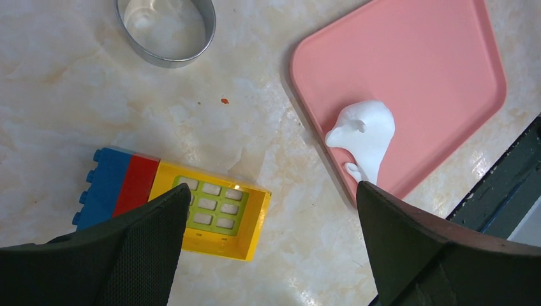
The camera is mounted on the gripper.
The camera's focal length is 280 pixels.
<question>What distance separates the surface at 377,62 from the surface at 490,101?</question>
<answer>Approximately 8.7 inches</answer>
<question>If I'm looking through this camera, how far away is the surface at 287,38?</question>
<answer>Approximately 10.8 inches</answer>
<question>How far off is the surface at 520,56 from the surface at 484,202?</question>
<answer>Approximately 9.3 inches</answer>
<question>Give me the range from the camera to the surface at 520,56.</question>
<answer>Approximately 16.9 inches</answer>
